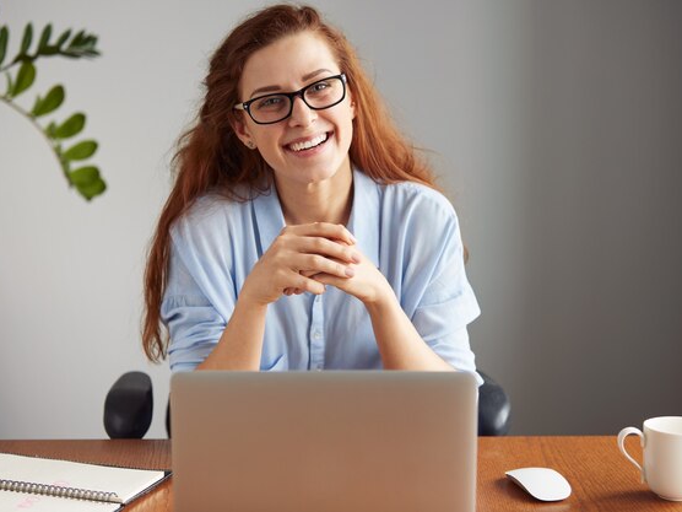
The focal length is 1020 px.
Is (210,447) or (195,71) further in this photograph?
(195,71)

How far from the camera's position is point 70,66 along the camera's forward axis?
293cm

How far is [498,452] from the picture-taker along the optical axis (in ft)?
4.90

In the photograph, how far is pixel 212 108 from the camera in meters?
2.03

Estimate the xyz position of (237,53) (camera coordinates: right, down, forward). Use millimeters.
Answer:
(-198, -387, 1950)

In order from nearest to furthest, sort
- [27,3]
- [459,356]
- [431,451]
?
1. [431,451]
2. [459,356]
3. [27,3]

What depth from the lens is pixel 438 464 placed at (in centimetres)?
108

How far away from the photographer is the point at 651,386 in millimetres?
2997

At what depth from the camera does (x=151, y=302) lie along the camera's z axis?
2.06 m

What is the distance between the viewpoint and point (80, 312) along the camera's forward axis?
3044mm

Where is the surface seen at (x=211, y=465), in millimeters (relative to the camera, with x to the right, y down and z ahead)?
(-138, 224, 1089)

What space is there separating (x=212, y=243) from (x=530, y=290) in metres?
1.29

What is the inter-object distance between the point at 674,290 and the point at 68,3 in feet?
6.30

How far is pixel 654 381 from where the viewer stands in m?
2.99

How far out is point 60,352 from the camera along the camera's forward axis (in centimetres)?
307

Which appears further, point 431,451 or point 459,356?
point 459,356

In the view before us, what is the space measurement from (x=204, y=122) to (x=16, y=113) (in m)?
1.09

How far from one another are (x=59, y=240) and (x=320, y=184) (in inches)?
51.1

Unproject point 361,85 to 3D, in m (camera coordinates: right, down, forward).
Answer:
(0.04, -0.34, 2.02)

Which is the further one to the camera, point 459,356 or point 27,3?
point 27,3

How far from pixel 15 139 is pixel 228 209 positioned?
47.8 inches

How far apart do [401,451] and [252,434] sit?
160 millimetres

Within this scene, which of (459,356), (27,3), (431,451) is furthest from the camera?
(27,3)
